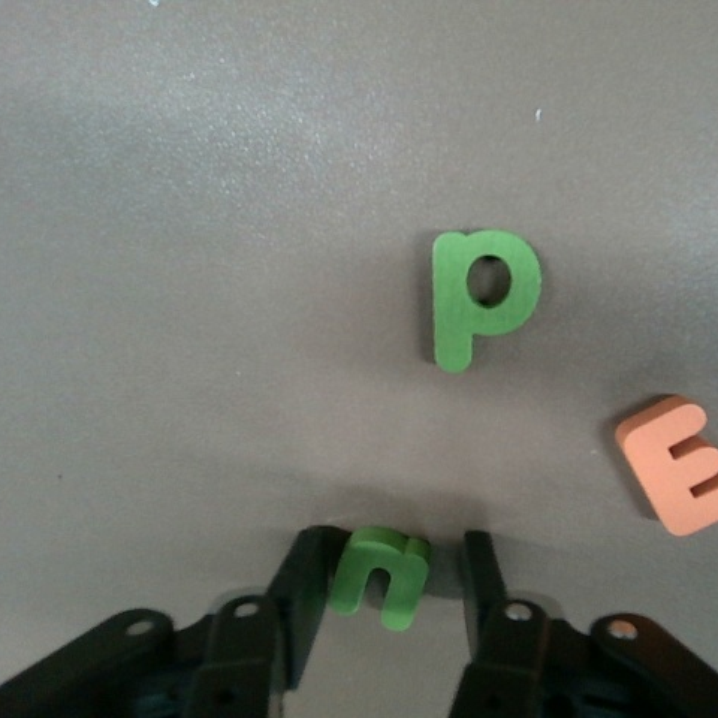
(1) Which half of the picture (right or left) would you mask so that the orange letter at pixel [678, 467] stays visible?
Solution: left
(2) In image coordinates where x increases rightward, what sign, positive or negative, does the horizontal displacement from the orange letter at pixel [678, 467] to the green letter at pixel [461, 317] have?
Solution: negative
